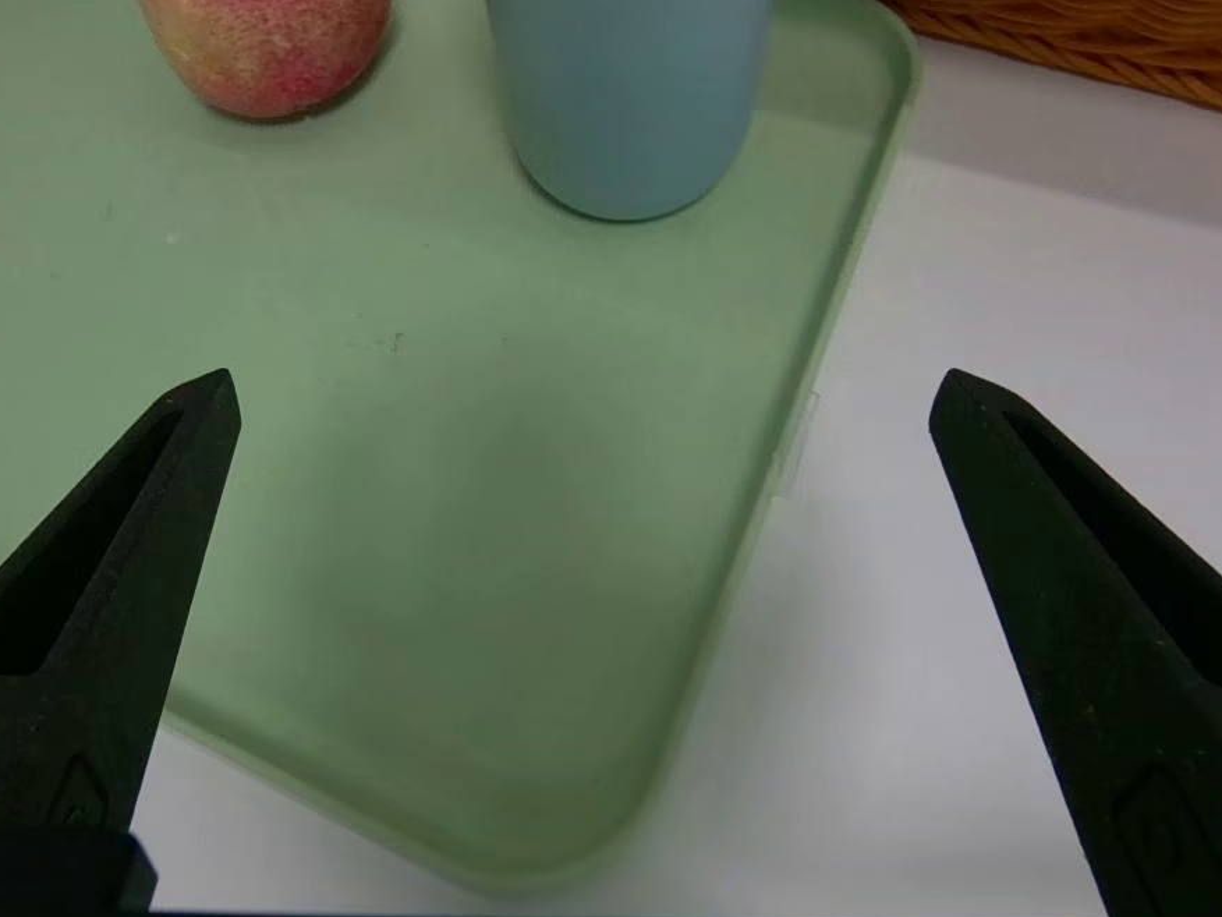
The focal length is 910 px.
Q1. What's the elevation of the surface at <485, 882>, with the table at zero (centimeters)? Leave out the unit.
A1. 0.0

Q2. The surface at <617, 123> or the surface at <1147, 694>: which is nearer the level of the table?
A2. surface at <617, 123>

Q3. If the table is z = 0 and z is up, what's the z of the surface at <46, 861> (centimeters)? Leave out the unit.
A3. 16.0

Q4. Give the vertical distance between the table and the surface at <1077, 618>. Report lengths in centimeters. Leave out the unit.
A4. 12.8

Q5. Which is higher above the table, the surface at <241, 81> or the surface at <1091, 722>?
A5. surface at <1091, 722>

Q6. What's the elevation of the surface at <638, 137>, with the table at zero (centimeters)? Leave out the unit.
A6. 4.3

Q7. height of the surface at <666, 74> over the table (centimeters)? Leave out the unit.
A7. 6.4

